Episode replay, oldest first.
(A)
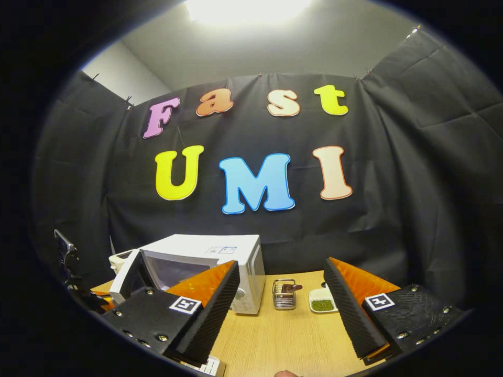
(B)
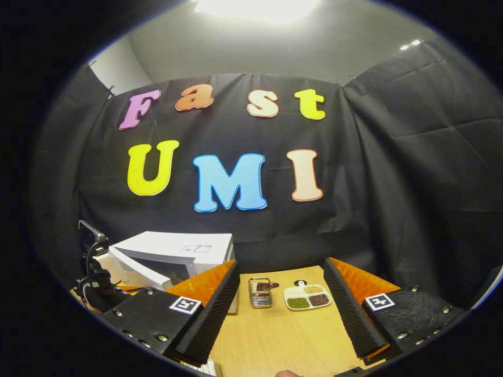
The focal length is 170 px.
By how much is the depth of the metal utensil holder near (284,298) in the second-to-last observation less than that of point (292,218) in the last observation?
0.367 meters.
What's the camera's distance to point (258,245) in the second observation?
Approximately 0.733 meters.
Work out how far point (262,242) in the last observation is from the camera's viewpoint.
Approximately 0.736 meters.
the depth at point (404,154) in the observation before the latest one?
Approximately 0.515 meters.
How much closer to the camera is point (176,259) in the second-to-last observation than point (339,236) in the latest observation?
0.296 meters.
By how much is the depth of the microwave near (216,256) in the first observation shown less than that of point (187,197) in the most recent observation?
0.330 meters.
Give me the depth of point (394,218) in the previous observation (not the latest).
Approximately 0.571 meters.
